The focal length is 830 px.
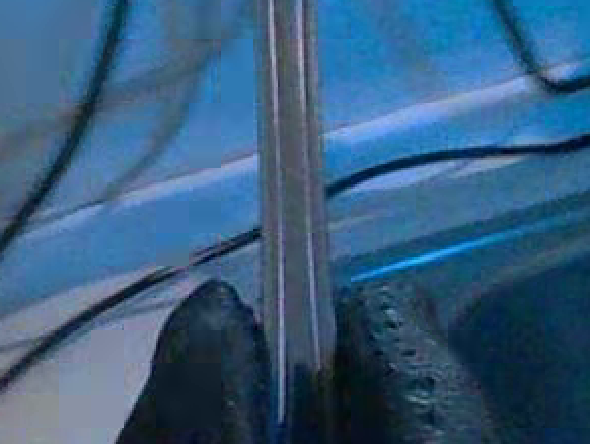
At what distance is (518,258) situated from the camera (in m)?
0.381

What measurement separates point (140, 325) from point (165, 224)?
63 mm

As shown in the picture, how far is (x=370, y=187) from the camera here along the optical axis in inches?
17.50

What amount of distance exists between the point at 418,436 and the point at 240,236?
1.203 feet

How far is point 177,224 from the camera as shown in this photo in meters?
0.426

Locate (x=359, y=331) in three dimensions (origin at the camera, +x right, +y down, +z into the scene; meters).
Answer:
(0.006, 0.011, 0.081)

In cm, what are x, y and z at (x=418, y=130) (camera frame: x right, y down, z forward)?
(6.3, -4.7, 44.0)

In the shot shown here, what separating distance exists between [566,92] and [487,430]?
403mm

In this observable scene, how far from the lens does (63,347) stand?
0.383 meters

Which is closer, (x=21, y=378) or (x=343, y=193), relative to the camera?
(x=21, y=378)

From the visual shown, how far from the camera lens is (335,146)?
437 mm

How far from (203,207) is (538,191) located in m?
0.167

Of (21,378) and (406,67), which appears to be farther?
(406,67)

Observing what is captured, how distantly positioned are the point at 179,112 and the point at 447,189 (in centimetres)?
14.3

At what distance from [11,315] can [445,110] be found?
0.248m

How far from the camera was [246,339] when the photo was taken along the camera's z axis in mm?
83

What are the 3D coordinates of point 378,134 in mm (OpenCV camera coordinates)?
(42, -45, 438)

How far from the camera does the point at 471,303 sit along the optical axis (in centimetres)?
36.4

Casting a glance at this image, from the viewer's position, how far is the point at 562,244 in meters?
0.384

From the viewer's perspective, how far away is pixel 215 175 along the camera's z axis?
426 mm
